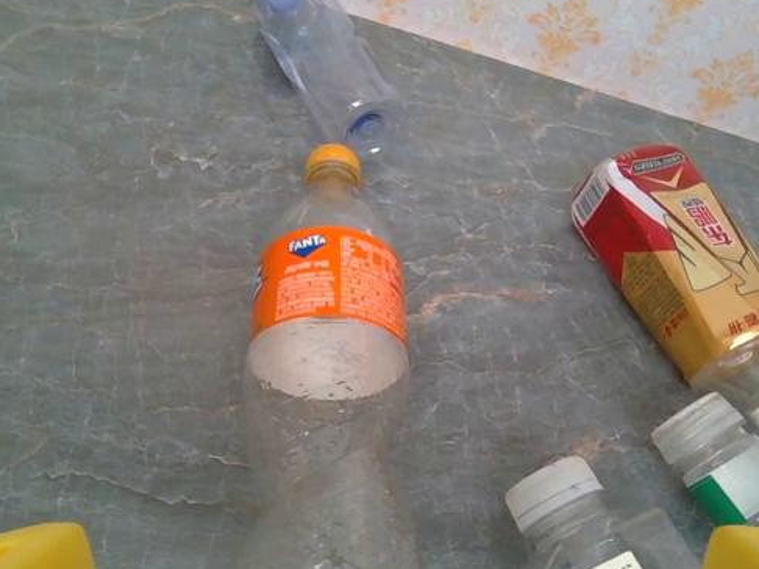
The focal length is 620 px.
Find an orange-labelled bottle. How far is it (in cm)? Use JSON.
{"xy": [327, 286], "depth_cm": 25.1}
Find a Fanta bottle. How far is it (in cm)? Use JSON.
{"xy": [327, 358], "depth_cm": 23.5}
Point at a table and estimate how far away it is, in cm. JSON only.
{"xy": [55, 264], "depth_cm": 31.0}
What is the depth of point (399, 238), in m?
0.371
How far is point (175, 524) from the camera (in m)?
0.253
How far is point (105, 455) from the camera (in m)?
0.262
